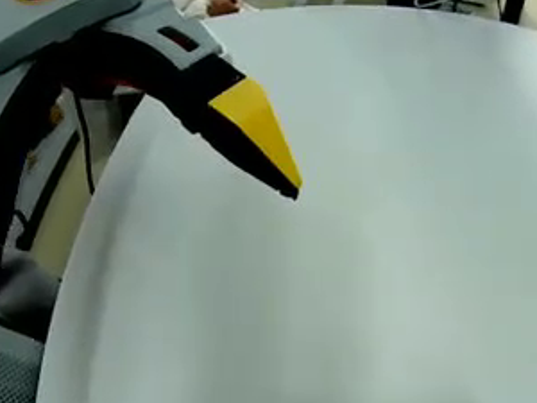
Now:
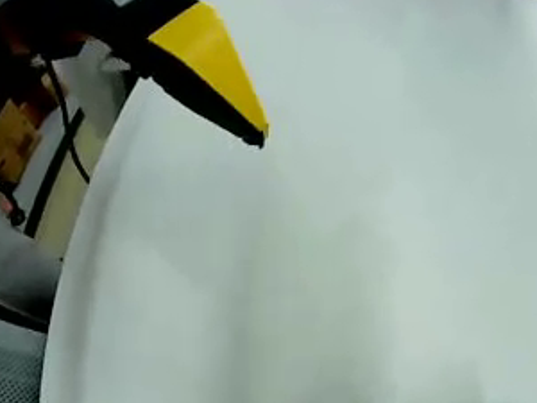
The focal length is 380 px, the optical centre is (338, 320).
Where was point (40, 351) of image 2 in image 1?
[37, 360]
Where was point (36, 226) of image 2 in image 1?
[34, 248]
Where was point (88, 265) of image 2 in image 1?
[92, 276]
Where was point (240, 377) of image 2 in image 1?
[238, 383]
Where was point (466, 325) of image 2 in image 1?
[456, 335]
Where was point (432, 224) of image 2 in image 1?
[422, 242]
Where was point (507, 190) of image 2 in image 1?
[494, 211]
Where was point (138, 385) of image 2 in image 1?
[138, 391]
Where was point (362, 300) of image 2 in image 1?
[356, 311]
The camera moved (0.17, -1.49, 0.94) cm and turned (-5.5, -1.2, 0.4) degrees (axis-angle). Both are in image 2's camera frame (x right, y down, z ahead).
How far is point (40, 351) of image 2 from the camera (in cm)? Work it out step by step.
Same point in image 1: (37, 360)
Lens distortion: too large to triangulate
Depth ≈ 21.9 cm
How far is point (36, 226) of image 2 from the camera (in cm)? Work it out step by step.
Same point in image 1: (34, 248)
Lens distortion: too large to triangulate
Depth ≈ 107.9 cm
